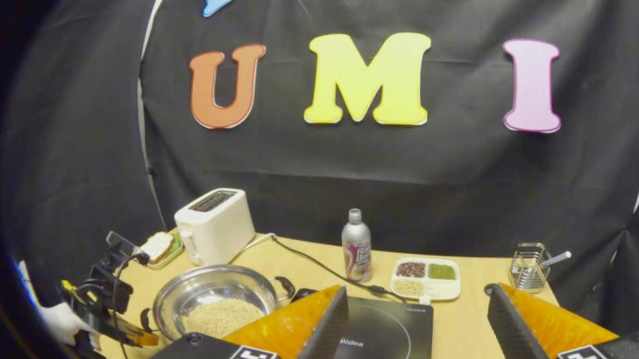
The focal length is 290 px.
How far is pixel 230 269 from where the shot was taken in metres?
0.588

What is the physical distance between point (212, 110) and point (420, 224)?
2.670 ft

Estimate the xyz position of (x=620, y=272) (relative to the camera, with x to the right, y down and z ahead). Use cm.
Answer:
(95.7, 37.9, 48.1)

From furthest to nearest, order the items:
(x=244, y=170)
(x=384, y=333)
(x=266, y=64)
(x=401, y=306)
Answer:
(x=244, y=170) > (x=266, y=64) > (x=401, y=306) > (x=384, y=333)

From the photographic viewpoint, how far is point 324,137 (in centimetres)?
81.5

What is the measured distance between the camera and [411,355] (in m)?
0.340

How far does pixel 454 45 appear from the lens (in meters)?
0.623

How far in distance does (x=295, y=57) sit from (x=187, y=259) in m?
0.745

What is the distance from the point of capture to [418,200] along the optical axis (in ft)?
2.496

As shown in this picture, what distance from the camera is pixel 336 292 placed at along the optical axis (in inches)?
5.53

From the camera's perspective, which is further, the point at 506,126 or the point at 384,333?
the point at 506,126

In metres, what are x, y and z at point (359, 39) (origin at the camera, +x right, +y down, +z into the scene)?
(0.085, -0.454, 0.722)

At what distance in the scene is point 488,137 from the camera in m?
0.640

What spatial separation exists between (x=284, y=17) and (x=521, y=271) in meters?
1.032

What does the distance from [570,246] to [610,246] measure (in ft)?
0.602

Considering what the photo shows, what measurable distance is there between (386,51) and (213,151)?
680 millimetres

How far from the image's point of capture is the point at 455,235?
2.456 ft

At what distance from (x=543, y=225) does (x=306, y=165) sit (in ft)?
2.450

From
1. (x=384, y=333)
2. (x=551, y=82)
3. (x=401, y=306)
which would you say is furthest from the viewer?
(x=551, y=82)

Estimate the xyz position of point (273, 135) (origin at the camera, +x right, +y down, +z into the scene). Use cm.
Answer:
(-15.0, -15.2, 86.7)

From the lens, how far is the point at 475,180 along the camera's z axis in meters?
0.682

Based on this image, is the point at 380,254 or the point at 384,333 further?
the point at 380,254

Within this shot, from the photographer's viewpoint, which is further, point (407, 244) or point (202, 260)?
point (407, 244)
